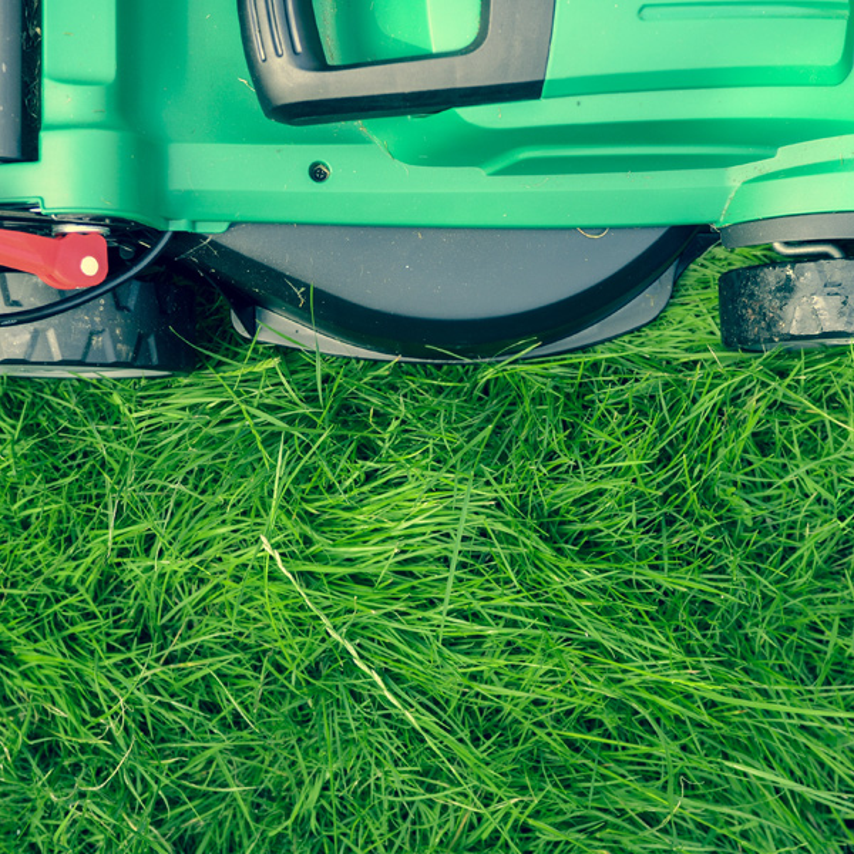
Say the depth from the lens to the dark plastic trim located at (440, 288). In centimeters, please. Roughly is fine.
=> 56cm
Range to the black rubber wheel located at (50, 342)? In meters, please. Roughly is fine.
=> 0.55m
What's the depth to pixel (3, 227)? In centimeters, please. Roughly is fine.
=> 51cm
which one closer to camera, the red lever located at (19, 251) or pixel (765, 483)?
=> the red lever located at (19, 251)
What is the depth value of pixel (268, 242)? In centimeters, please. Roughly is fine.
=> 55cm
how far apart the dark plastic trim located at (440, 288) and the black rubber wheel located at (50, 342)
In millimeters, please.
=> 218mm
